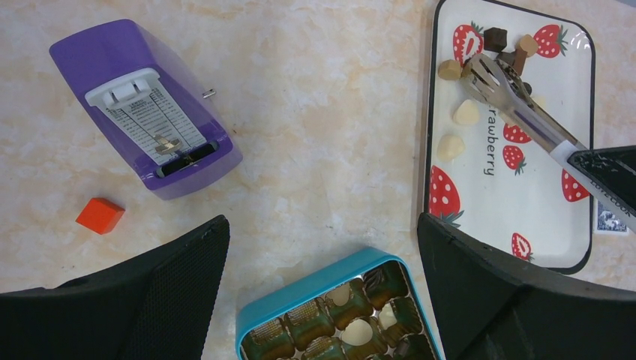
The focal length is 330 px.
Query: Along the direction of approach, how far does the strawberry tray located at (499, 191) lie ahead of the tips?
Result: Roughly 18.3 cm
Query: Relative to where the hand is now, is the strawberry tray left or right?
Result: Right
Query: How far does the hand need to go straight ahead to be even with the teal box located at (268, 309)?
Result: Roughly 2.3 cm
Query: is the teal box left of the jaws
Result: Yes
